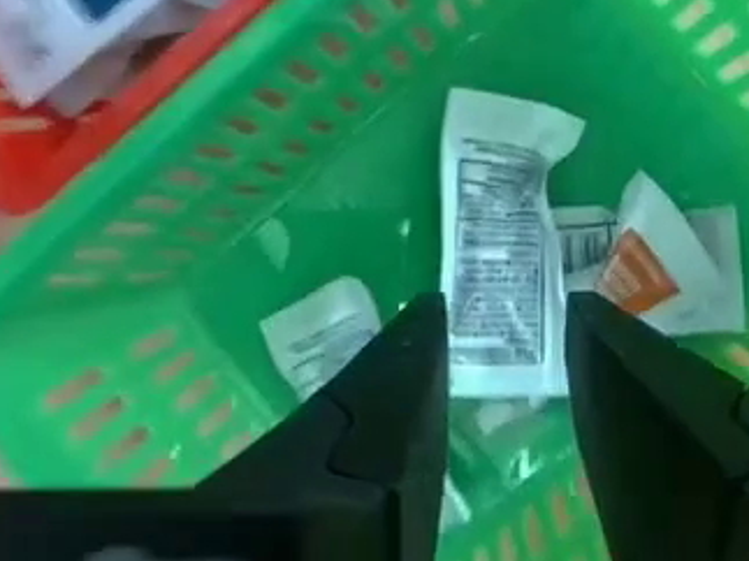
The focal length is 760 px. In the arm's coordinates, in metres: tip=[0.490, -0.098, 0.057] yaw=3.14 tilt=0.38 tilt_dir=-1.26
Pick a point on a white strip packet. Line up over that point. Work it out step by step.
White strip packet: at (504, 244)
Where the gripper would land: (530, 297)
Gap right in the picture ≈ -0.005 m
Gap up in the picture ≈ 0.011 m
Picture right, in the arm's axes = (cos(yaw), sin(yaw)) = (cos(3.14), sin(3.14)) = (-1.000, 0.002)
Picture up, in the arm's axes = (-sin(yaw), cos(yaw)) = (-0.002, -1.000)
Move = gap right * picture right + gap up * picture up = -0.005 * (-1.000, 0.002) + 0.011 * (-0.002, -1.000) = (0.005, -0.011) m
Target = tip + move = (0.490, -0.098) + (0.005, -0.011) = (0.495, -0.109) m
Length of the move = sqrt(0.005^2 + (-0.011)^2) = 0.012 m
Lined up before moving (within 0.02 m)? 0.012 < 0.02, so yes
